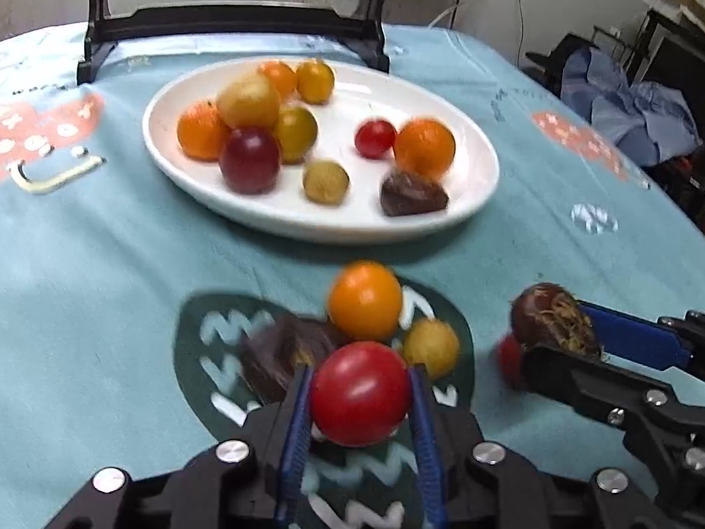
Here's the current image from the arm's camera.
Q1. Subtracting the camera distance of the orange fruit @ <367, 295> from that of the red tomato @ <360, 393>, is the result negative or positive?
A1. negative

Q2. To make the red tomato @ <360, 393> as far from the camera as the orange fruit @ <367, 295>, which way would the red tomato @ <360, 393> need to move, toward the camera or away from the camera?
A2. away from the camera

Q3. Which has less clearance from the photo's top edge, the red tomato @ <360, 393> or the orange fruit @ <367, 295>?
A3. the orange fruit

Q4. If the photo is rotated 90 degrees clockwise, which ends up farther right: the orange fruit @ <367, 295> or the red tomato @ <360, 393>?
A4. the orange fruit

